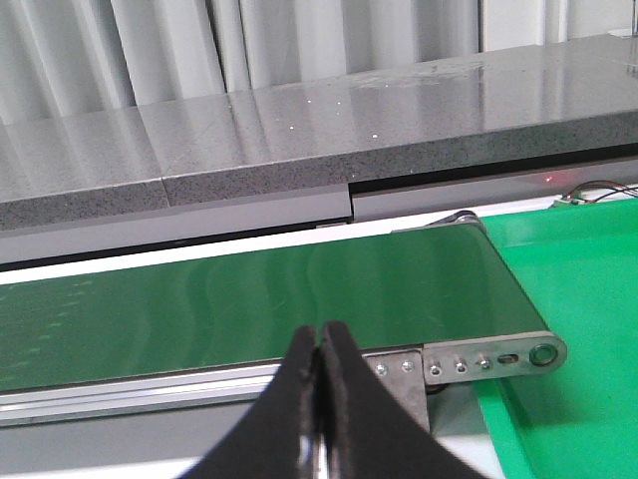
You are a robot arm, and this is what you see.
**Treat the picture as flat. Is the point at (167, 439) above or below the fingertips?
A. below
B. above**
A

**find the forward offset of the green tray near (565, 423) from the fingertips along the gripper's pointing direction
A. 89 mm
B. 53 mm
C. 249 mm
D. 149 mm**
D

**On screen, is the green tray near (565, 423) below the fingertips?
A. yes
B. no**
A

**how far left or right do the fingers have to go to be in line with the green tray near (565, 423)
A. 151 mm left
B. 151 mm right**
B

